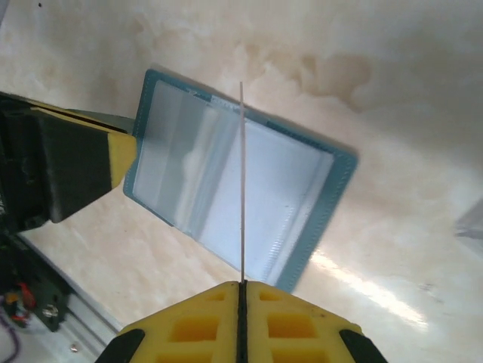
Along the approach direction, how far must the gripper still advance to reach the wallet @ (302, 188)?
3.4 inches.
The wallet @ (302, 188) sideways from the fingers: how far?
Right 1.4 inches.
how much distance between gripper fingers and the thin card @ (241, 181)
4.1 inches.
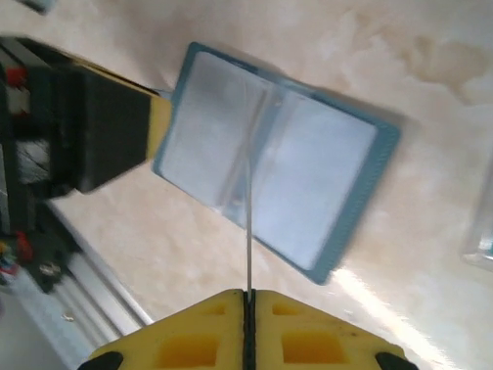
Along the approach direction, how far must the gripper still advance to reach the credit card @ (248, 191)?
5.9 inches.
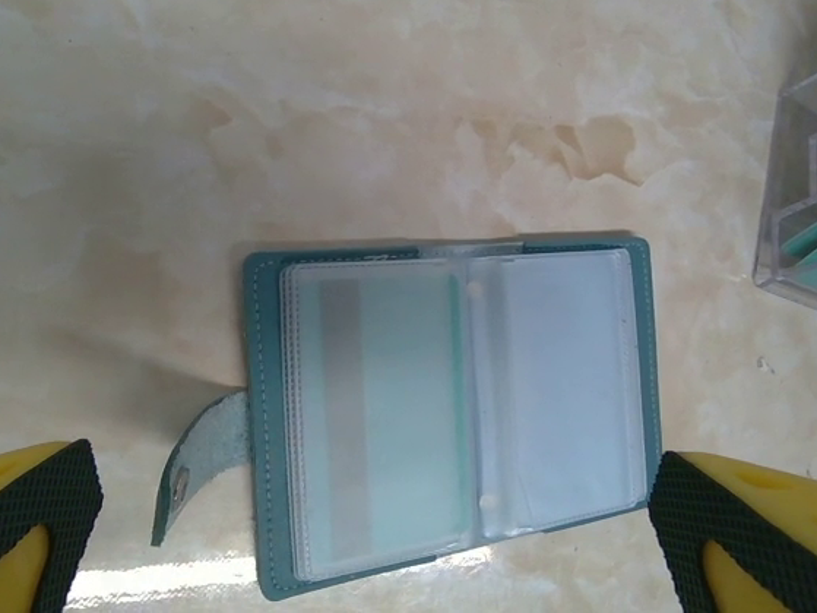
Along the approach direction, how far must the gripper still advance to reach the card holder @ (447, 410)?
3.1 inches.
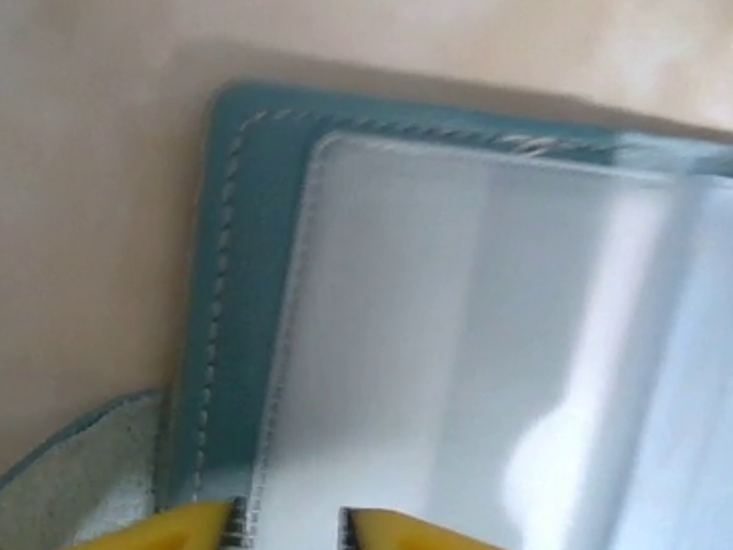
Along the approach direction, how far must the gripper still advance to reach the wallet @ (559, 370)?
1.0 inches.
